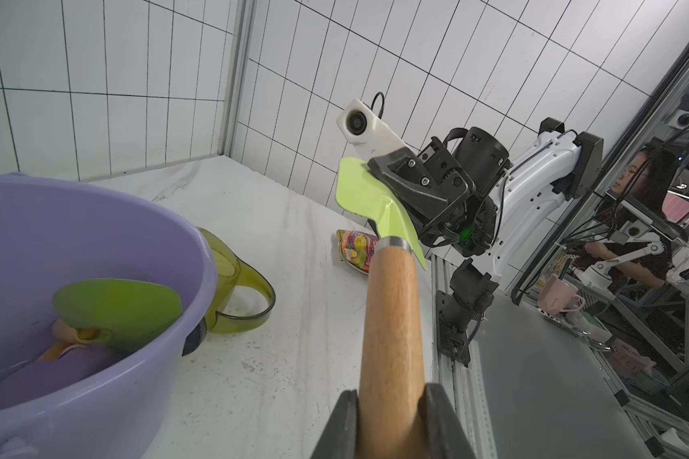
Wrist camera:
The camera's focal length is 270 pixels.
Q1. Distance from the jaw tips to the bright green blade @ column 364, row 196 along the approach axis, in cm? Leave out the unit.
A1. 12.8

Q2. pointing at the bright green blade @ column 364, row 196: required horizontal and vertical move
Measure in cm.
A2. 1.1 to the left, 2.8 up

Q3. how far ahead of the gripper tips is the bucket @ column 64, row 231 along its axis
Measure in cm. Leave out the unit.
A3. 15.4

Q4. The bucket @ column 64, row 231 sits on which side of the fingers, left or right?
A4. left

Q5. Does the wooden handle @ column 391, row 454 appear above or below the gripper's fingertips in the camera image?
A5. below

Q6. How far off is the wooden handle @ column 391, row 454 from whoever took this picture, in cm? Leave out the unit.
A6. 7.5

